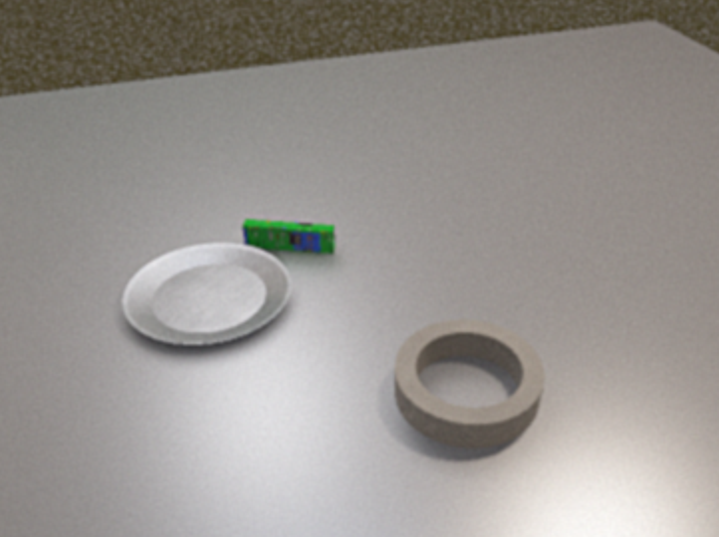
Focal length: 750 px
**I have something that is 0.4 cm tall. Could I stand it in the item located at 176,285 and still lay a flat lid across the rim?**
Yes.

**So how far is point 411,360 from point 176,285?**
About 22.4 cm.

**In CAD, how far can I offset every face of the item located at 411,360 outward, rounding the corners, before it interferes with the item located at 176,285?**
About 11.0 cm.

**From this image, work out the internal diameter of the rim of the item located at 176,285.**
About 13.0 cm.

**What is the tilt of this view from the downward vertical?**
About 54°.

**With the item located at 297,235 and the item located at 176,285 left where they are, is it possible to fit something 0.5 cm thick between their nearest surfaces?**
Yes.

